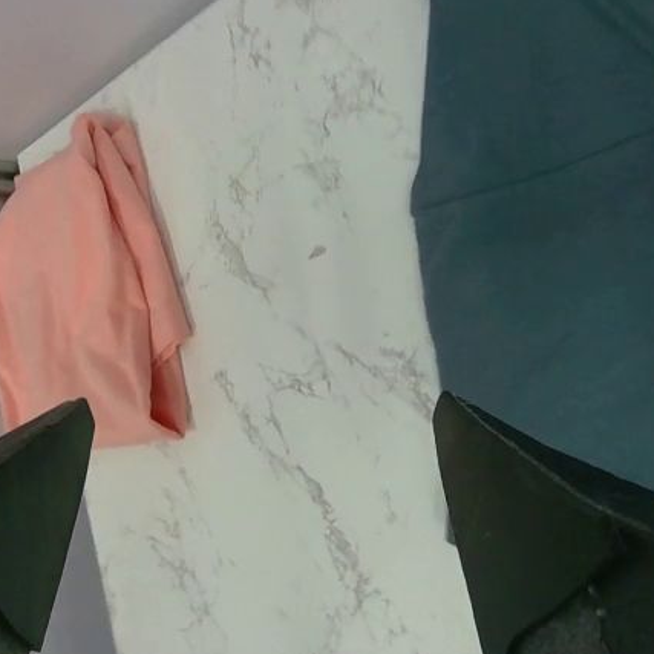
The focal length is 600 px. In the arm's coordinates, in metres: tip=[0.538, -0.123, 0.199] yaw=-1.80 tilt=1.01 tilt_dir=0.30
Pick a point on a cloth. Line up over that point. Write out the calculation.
Cloth: at (86, 319)
Where the gripper would land: (496, 358)
Error right in the picture ≈ -0.292 m
Error up in the picture ≈ 0.015 m
Picture right, in the arm's axes = (cos(yaw), sin(yaw)) = (cos(-1.80), sin(-1.80)) = (-0.227, -0.974)
Picture up, in the arm's axes = (-sin(yaw), cos(yaw)) = (0.974, -0.227)
Move = error right × picture right + error up × picture up = -0.292 × (-0.227, -0.974) + 0.015 × (0.974, -0.227) = (0.081, 0.281) m
New position = tip + move = (0.538, -0.123) + (0.081, 0.281) = (0.619, 0.158) m
Length of the move = √(0.081² + 0.281²) = 0.292 m
Already lined up (within 0.02 m)? 0.292 ≥ 0.02, so no
